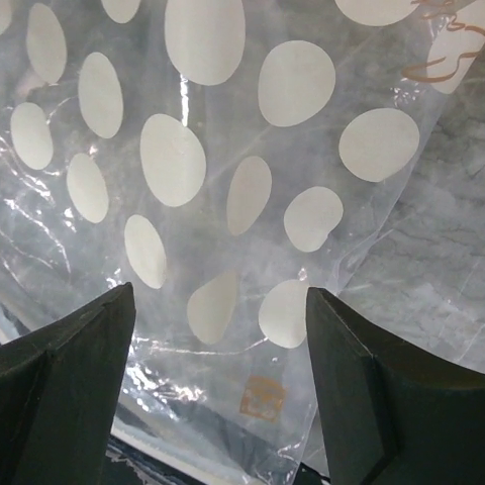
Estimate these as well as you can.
camera depth of the small orange square at [263, 398]: 7.7 in
the small orange square at [263, 398] width estimate: 0.7 in
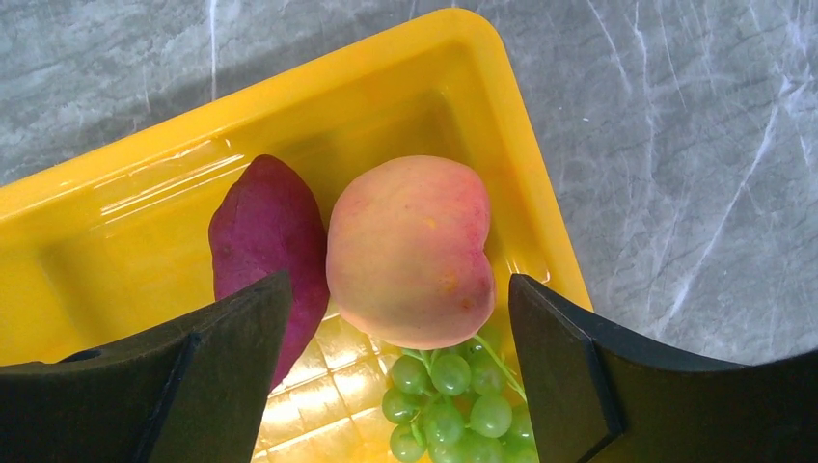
camera depth of the peach-coloured round toy fruit at [410, 279]: 5.6 in
the peach-coloured round toy fruit at [410, 279] width estimate: 2.3 in
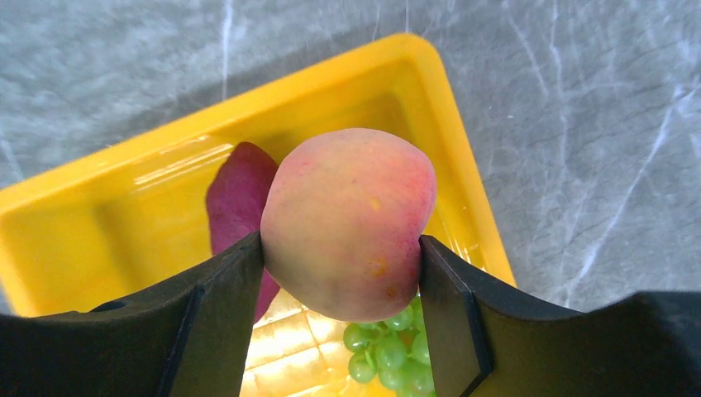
camera depth of the peach-coloured round toy fruit at [349, 204]: 4.8 in
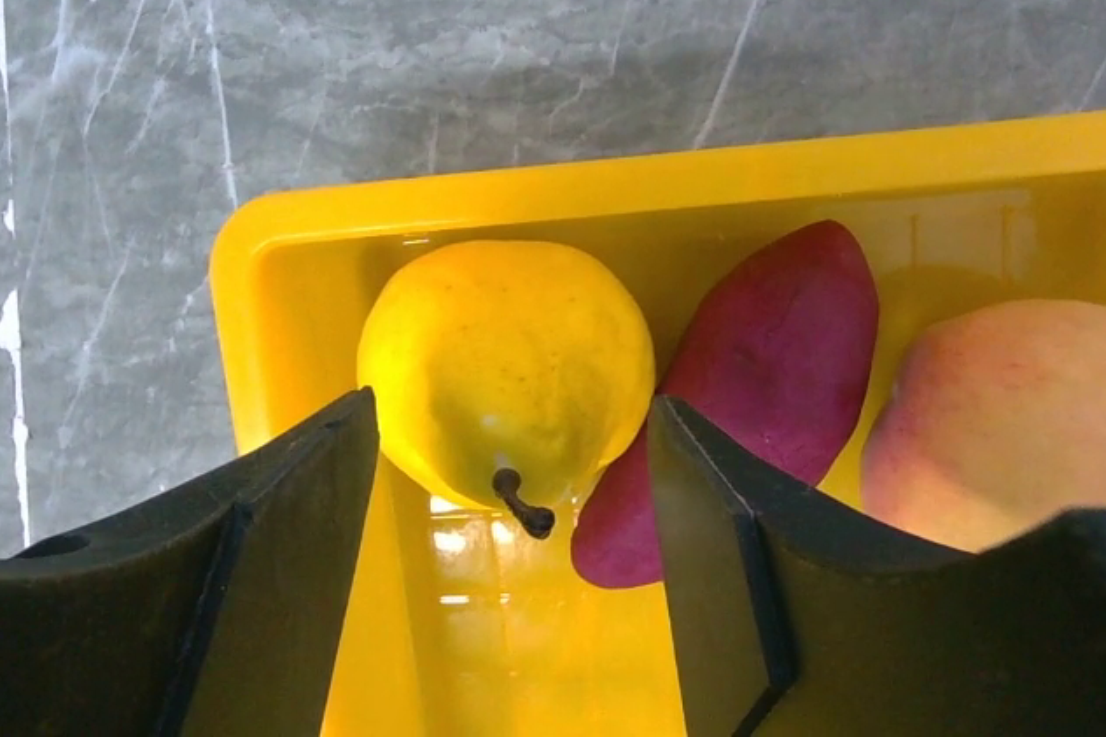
camera depth of the yellow plastic tray: 8.1 in
